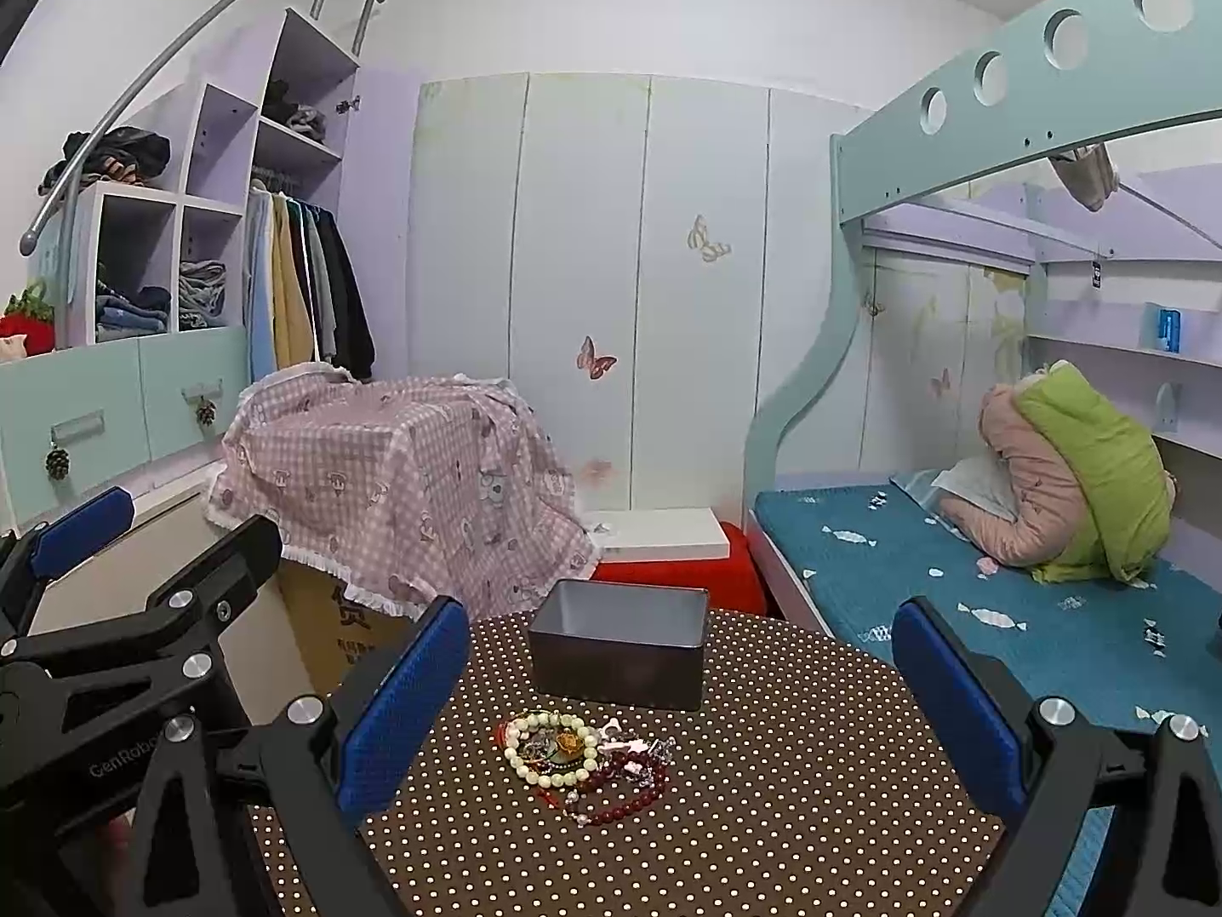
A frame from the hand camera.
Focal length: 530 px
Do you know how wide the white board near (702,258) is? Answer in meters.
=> 0.387
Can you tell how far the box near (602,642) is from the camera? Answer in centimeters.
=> 38.8
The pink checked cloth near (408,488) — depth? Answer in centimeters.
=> 86.1
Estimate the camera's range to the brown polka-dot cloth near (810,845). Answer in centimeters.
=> 25.9
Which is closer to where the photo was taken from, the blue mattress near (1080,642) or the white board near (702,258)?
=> blue mattress
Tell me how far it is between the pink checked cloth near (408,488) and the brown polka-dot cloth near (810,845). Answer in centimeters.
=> 85.3
